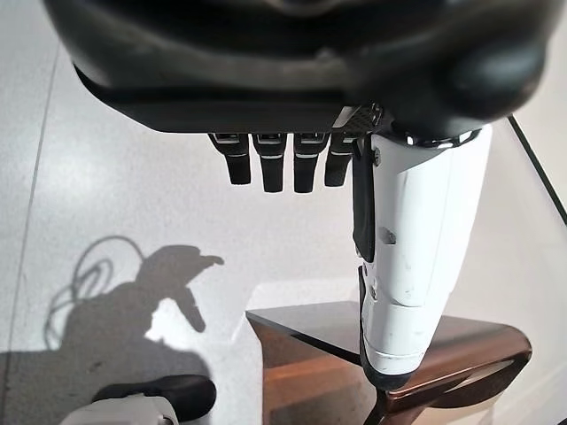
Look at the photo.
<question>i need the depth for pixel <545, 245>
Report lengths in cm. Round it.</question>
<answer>122cm</answer>
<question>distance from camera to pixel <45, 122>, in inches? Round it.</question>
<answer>21in</answer>
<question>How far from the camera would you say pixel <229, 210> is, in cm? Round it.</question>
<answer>63cm</answer>
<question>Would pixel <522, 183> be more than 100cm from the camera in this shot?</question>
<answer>Yep</answer>
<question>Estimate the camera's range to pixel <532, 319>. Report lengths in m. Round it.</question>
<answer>1.00m</answer>
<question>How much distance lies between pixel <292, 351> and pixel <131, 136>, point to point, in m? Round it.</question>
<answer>0.55m</answer>
